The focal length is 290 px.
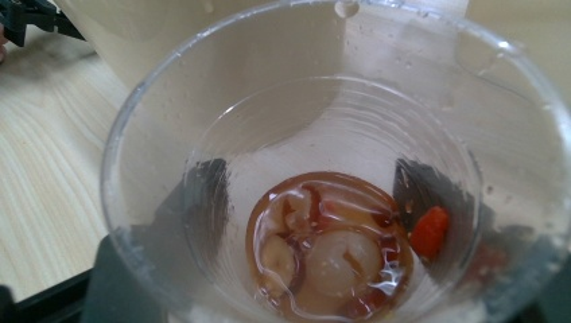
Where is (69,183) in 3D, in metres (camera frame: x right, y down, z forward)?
(-0.134, 0.014, 0.180)

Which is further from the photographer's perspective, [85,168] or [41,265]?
[85,168]

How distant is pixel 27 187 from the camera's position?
7.23 inches

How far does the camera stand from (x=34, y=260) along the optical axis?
153 mm

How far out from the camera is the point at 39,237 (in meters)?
0.160

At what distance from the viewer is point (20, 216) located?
171mm

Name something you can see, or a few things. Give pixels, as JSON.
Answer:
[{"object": "red berry", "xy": [430, 229]}]

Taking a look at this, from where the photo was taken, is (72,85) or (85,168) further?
(72,85)

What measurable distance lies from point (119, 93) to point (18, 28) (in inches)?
3.33

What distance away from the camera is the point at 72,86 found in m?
0.245

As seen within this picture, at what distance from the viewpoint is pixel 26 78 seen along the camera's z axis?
0.868 feet

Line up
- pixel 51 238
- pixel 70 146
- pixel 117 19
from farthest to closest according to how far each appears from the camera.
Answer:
1. pixel 70 146
2. pixel 51 238
3. pixel 117 19

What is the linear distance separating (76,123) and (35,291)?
0.401 ft

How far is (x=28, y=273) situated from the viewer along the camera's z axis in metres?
0.149

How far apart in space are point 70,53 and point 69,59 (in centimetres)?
1.2

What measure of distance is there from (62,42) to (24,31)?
6.3 cm

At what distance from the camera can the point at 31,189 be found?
183 mm

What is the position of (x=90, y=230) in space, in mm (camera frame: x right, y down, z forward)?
(-105, 38, 158)
